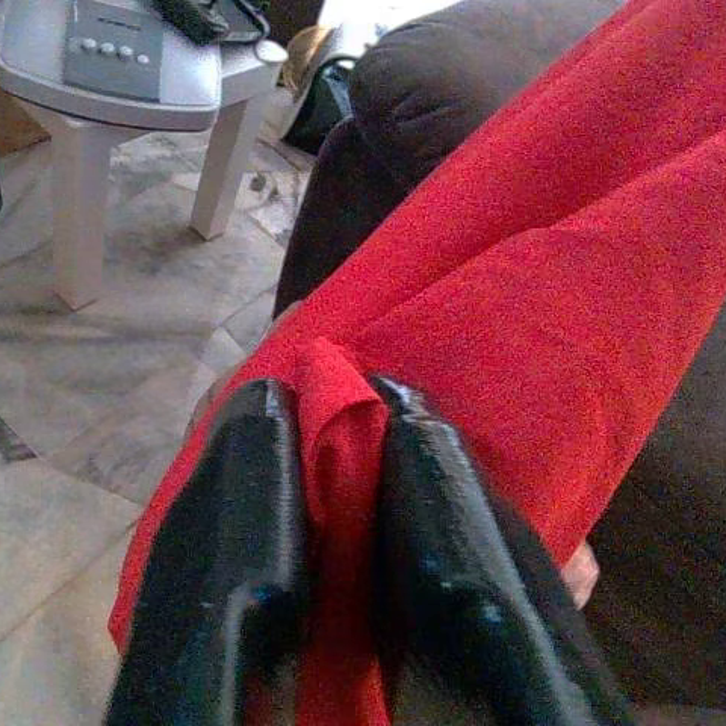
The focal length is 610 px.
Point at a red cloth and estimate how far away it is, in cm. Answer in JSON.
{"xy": [545, 286], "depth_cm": 10.3}
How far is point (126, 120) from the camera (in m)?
0.599
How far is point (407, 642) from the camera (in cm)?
6.1
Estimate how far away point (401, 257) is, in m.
0.126
